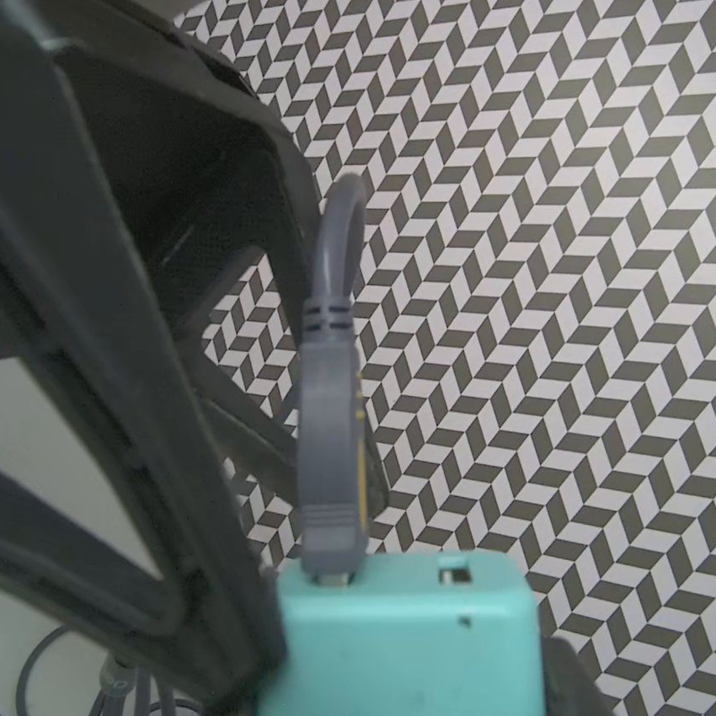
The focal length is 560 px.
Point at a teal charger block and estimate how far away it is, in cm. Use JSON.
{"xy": [403, 701], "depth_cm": 7.6}
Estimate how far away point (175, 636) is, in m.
0.078
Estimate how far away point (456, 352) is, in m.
0.543
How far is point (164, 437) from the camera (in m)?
0.071
